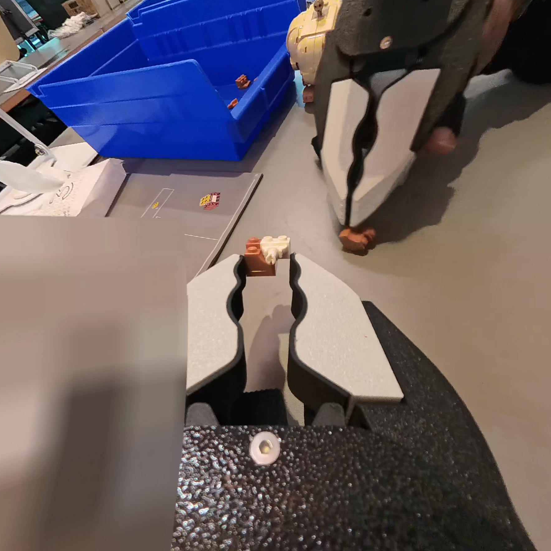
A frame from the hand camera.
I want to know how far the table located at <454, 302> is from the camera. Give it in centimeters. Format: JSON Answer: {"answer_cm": 15.7}
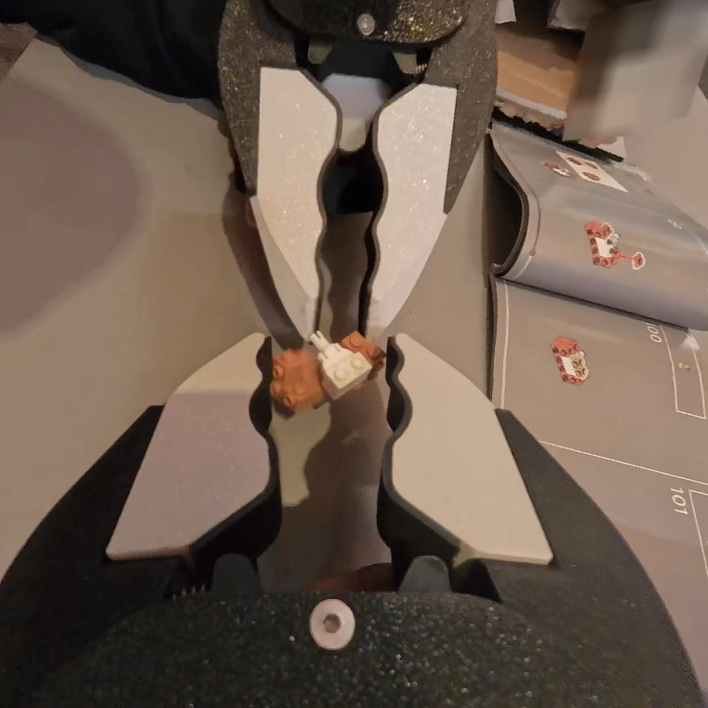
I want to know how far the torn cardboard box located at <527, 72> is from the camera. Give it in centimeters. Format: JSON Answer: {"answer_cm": 34.9}
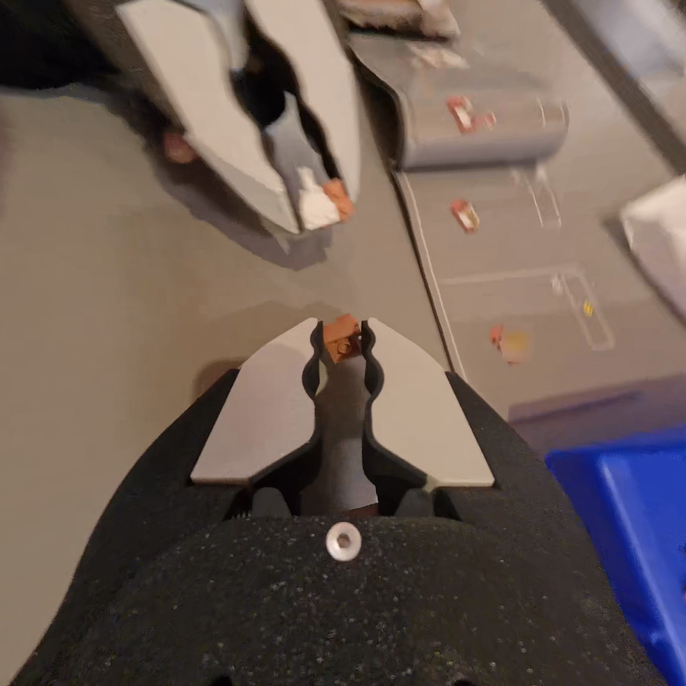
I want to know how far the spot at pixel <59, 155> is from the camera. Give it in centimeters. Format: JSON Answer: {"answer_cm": 18.2}
